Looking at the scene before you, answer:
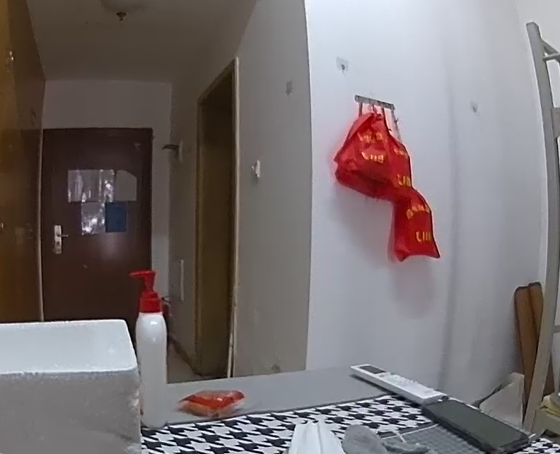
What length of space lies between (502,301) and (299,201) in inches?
51.15

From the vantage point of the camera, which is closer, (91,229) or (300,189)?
(300,189)

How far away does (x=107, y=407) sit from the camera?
0.751 ft

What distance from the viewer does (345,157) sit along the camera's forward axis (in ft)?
5.29

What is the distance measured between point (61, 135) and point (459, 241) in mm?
3422

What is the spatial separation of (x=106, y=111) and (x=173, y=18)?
144.4cm

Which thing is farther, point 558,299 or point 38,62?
point 38,62

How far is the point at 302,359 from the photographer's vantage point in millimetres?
1644

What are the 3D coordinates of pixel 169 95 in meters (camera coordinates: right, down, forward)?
(-1.028, -1.340, 4.102)

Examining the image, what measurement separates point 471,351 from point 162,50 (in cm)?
309.9

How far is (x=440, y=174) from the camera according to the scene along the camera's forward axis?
1944mm

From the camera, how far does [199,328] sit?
117.49 inches

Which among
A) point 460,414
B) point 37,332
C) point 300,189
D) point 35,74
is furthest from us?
point 35,74

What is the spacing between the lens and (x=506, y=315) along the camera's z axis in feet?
7.12

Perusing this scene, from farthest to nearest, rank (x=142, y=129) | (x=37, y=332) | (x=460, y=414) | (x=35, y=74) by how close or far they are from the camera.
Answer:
(x=142, y=129) > (x=35, y=74) > (x=460, y=414) > (x=37, y=332)

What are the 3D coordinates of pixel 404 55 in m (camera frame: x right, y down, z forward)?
(0.596, -0.823, 1.884)

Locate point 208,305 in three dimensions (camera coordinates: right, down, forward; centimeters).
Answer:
(-50.2, 54.9, 299.2)

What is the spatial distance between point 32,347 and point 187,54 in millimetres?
3511

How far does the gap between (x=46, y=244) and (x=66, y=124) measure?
1.16m

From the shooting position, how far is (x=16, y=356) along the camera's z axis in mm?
339

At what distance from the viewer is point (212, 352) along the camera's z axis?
2.98 meters

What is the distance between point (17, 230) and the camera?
2.41 m

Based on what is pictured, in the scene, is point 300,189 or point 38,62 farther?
point 38,62
